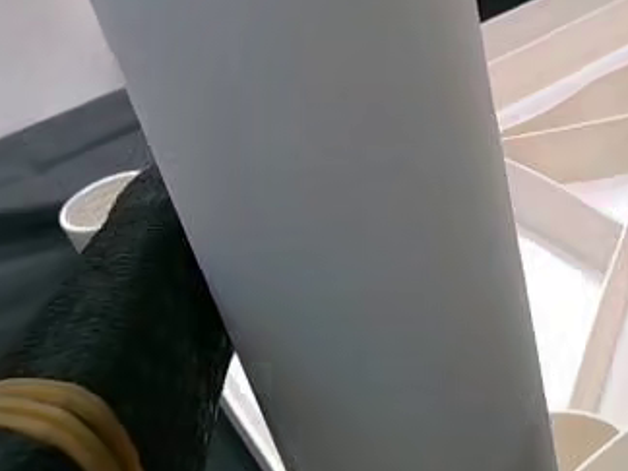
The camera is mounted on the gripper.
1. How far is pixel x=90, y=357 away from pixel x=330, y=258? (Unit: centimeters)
Approx. 2.1 cm.
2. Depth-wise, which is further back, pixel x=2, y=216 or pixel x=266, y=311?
Pixel x=2, y=216.
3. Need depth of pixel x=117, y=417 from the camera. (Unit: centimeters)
Approx. 6.4 cm.
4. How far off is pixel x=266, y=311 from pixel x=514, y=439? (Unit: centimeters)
Approx. 3.1 cm.
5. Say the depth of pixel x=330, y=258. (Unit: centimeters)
Approx. 7.0 cm.
